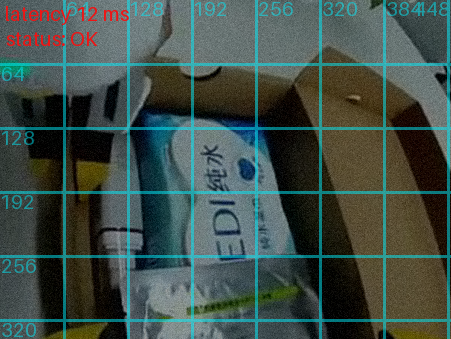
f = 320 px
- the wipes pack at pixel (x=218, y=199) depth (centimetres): 18.9
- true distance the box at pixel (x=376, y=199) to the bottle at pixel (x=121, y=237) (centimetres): 18.1
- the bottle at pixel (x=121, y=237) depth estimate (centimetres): 18.4
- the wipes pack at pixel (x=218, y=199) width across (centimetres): 8.9
